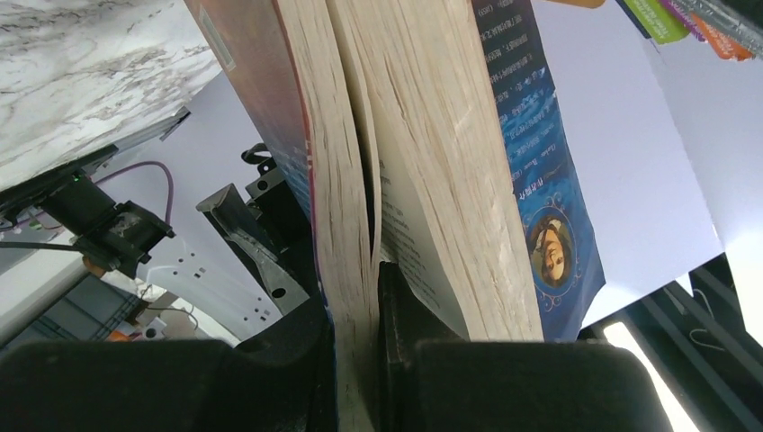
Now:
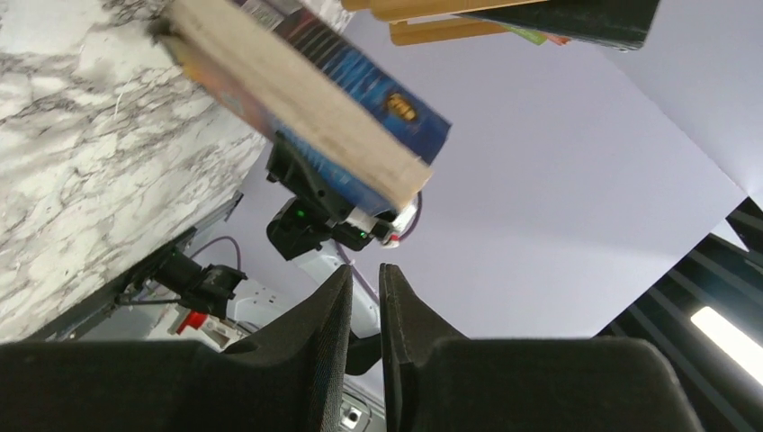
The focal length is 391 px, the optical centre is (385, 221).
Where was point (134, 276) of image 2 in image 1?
[6, 203]
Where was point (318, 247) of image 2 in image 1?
hidden
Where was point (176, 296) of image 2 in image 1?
[70, 238]
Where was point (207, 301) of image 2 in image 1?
[110, 257]
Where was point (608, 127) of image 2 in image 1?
[625, 148]
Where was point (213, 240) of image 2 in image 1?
[138, 164]
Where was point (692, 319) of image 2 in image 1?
[604, 330]
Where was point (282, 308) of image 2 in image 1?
[214, 279]
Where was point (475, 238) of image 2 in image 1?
hidden
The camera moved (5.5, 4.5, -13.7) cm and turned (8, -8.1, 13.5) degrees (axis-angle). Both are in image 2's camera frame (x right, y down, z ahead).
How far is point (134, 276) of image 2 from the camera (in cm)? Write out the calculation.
Same point in image 1: (6, 203)
Lens distortion: small
Corrected for the turn = (6, 203) rotated by (-8, 8.1, -13.5) degrees = (107, 331)
Parallax in y = 331 − 276 = 55 px
Pixels from centre = 331 − 221 = 110 px
Depth = (focal length × move down − pixels from centre × move ahead) / parallax = (391 × 4.5 − 110 × (-13.7)) / 55 = (1759.5 − (-1507)) / 55 = 3266.5 / 55 = 59.4 cm
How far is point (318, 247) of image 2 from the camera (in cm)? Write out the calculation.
Same point in image 1: hidden, so can't triangulate
Depth ≈ 54.4 cm
